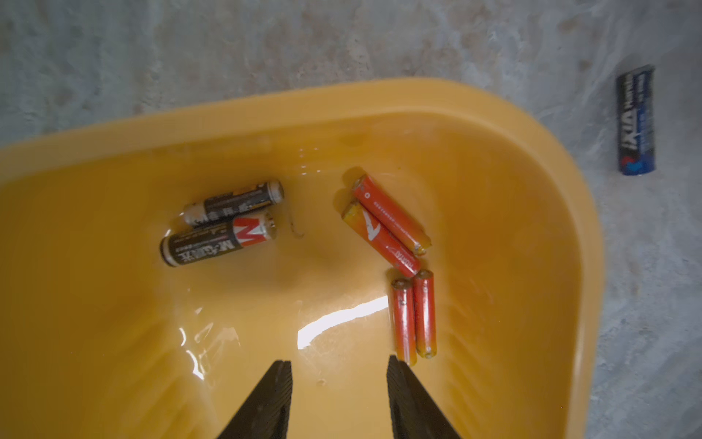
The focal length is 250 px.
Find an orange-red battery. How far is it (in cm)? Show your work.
Position in the image: (374, 198)
Opposite edges: (356, 181), (426, 249)
Size in pixels = √((426 - 356)² + (249 - 181)²) = 98 px
Actual size ≈ 4.3 cm
Depth = focal length × actual size / size in pixels = 250 × 4.3 / 98 = 11.0 cm
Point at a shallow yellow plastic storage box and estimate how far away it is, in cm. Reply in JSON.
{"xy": [140, 346], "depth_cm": 10.4}
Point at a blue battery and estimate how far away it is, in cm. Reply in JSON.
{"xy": [634, 83], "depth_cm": 10.5}
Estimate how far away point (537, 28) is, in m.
0.100
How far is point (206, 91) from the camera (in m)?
0.099
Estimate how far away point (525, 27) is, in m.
0.099
